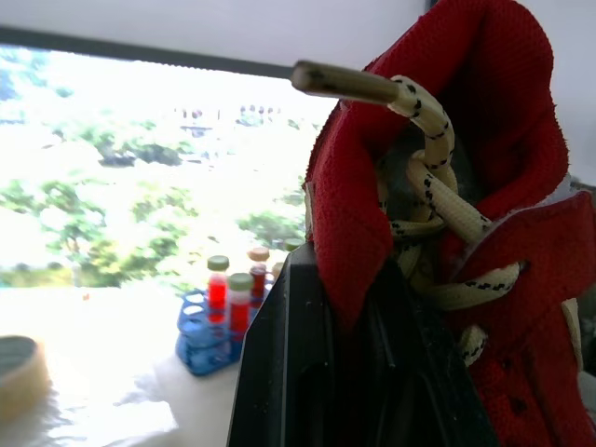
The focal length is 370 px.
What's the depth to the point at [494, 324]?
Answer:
3.0 inches.
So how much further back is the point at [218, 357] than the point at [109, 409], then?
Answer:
3.9 inches.
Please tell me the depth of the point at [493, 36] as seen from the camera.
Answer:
3.0 inches.
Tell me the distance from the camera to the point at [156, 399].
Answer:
17.1 inches.
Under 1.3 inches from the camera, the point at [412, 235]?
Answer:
No.
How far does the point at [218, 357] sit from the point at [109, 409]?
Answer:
5.7 inches.
